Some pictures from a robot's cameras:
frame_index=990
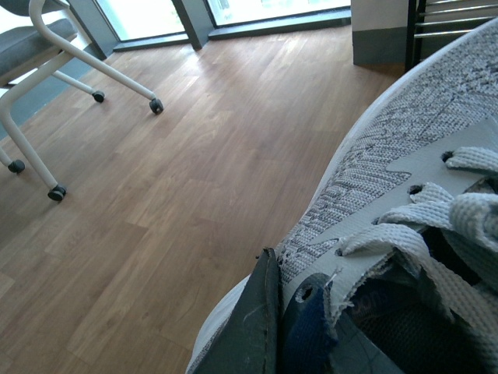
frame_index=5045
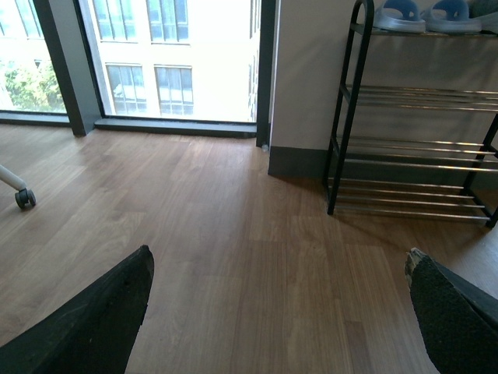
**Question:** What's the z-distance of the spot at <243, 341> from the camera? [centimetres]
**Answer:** Approximately 59.7 cm.

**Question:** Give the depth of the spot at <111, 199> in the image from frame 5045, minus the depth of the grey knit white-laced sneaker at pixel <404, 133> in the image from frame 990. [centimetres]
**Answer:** 89.3 cm.

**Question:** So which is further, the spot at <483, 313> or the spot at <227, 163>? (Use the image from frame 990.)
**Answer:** The spot at <227, 163>.

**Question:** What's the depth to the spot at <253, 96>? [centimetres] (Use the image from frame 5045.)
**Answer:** Approximately 147.3 cm.

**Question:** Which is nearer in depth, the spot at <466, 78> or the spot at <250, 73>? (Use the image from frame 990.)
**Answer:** The spot at <466, 78>.

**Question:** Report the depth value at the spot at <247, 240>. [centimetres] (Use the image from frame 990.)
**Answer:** Approximately 67.4 cm.

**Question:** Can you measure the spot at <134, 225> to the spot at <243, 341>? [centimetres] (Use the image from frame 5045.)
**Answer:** Approximately 47.2 cm.

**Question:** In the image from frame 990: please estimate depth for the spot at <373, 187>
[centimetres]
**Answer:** Approximately 9.5 cm.

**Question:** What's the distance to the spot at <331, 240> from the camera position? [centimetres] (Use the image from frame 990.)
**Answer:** Approximately 8.5 cm.

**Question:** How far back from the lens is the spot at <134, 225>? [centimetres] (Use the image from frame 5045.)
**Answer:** Approximately 88.7 cm.

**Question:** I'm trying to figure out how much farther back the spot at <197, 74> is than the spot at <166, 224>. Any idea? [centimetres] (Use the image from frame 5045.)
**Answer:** Approximately 56.2 cm.

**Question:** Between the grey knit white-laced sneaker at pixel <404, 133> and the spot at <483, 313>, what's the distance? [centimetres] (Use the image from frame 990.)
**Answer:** Approximately 6.0 cm.

